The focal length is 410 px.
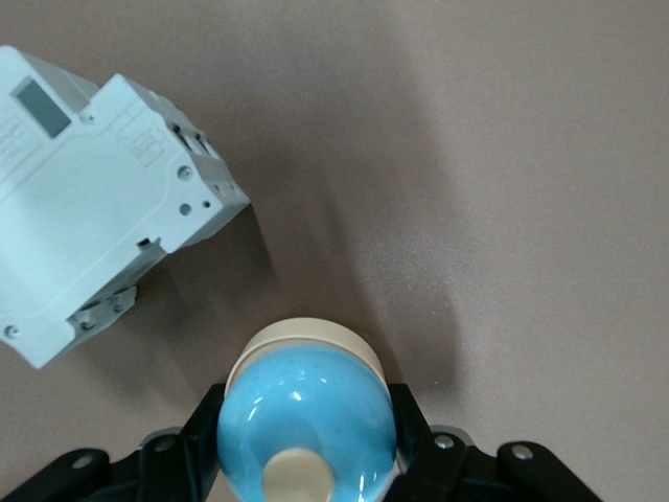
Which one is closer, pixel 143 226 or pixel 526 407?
pixel 143 226

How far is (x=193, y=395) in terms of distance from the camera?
0.498 feet

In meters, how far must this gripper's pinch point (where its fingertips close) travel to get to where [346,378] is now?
0.05

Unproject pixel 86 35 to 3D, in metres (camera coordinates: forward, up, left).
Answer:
(0.132, 0.072, 0.083)

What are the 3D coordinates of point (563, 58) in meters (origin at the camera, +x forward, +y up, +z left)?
(0.134, 0.065, -0.076)

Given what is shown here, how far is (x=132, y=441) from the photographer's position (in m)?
0.15

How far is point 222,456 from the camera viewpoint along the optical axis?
12.5cm

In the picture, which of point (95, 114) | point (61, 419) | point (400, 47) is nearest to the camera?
point (95, 114)

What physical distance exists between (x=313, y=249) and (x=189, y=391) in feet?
0.23

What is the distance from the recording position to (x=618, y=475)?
0.16 meters

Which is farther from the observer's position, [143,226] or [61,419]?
[61,419]

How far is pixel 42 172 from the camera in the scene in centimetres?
10.5

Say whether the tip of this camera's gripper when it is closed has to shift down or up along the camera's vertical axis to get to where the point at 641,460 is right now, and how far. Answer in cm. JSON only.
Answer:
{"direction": "down", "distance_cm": 2.2}

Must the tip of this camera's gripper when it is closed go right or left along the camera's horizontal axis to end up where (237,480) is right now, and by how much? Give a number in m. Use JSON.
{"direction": "left", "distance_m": 0.019}

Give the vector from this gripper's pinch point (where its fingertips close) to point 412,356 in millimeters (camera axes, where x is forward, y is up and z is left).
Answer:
(-14, 21, -39)

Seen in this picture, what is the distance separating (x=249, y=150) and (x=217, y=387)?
0.09 meters

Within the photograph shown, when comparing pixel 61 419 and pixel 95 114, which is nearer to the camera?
pixel 95 114

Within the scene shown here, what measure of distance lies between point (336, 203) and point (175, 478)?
9.2cm

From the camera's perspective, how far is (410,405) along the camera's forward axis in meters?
0.13

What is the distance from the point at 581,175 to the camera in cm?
14.0

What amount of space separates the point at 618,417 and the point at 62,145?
0.21 meters

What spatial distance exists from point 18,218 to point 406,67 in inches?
4.85

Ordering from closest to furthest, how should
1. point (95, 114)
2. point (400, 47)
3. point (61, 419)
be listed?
point (95, 114) < point (400, 47) < point (61, 419)

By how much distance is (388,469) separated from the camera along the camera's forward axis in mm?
125

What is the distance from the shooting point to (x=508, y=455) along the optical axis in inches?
4.07

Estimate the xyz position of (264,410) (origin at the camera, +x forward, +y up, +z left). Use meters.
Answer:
(0.118, -0.046, 0.021)

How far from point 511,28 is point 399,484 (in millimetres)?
139
